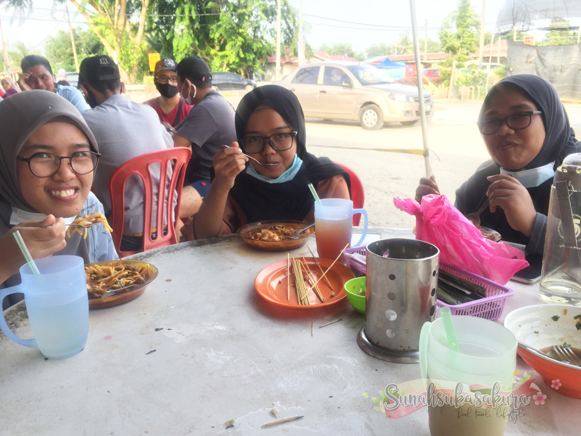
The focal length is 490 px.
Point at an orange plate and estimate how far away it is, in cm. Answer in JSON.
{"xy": [279, 287], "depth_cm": 93.3}
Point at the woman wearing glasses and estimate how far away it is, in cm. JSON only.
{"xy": [271, 168], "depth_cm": 136.6}
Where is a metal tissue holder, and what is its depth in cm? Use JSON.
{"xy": [398, 298], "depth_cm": 68.4}
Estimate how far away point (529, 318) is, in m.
0.717
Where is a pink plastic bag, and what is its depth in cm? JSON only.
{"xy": [461, 239], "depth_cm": 85.4}
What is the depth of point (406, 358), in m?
0.702
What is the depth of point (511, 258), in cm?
83.3
